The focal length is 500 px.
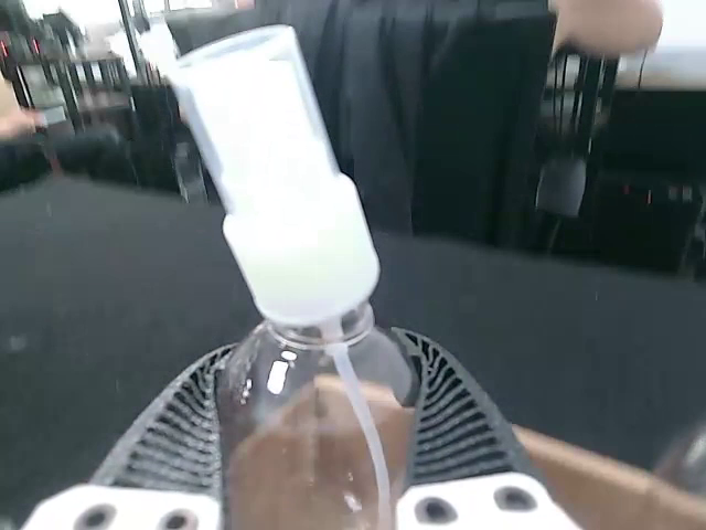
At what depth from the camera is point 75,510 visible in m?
0.073

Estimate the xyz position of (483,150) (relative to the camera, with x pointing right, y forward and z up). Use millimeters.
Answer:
(152, 555, 120)

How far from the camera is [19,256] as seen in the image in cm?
37.9

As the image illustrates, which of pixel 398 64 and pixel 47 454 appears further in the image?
pixel 398 64

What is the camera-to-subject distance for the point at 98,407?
0.233 metres

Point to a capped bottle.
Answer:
[293,254]

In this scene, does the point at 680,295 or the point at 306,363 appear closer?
the point at 306,363

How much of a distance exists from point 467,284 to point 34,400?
234mm

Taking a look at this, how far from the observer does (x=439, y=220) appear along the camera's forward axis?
1.991 ft

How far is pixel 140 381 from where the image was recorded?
0.246 meters

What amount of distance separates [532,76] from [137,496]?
1.763ft

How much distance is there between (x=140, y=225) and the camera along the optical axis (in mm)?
406

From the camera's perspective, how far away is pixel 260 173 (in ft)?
0.290

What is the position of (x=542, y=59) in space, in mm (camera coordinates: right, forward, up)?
(196, 504, 200)

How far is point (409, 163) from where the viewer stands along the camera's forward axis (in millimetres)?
560

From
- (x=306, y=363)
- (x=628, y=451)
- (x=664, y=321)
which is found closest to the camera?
(x=306, y=363)

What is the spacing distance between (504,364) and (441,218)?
0.383m

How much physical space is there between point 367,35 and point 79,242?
329 millimetres
